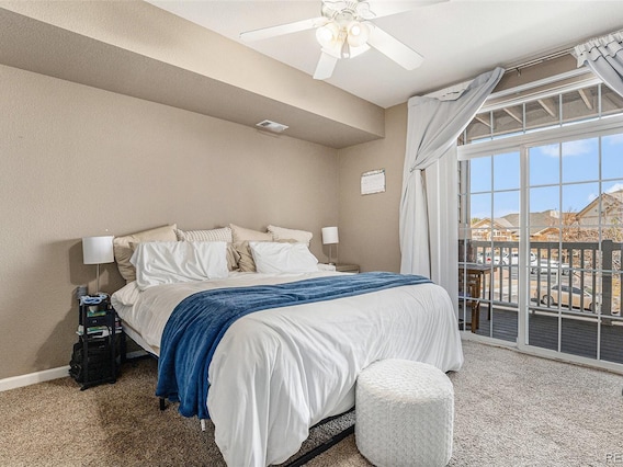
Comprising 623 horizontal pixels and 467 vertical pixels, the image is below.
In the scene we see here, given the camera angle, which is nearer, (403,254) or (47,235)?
(47,235)

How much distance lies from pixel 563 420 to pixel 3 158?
4.06m

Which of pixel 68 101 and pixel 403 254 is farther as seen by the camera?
pixel 403 254

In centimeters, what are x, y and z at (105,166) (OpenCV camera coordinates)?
(-173, -57, 296)

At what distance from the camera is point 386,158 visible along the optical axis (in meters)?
4.22

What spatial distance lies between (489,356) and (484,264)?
931 mm

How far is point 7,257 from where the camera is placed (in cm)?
255

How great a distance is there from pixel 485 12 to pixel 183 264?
2.93 metres

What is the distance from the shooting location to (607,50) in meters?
2.51

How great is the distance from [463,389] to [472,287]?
1.47 metres

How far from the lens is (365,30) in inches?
78.7

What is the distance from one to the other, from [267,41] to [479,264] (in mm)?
2933

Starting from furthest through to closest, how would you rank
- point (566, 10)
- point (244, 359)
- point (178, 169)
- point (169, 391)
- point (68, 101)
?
point (178, 169), point (68, 101), point (566, 10), point (169, 391), point (244, 359)

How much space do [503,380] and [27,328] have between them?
11.7 ft

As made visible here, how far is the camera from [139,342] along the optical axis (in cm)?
244

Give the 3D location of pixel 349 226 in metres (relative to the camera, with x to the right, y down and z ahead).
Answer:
(0.53, -0.10, 4.67)

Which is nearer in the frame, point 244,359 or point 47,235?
point 244,359

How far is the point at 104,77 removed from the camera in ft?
8.89

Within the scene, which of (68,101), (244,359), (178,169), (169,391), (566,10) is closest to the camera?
(244,359)

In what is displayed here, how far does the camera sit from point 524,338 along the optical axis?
311 centimetres

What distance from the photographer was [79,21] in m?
2.15

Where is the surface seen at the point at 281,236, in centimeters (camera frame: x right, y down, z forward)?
(-34, 3, 391)

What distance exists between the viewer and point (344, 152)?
187 inches
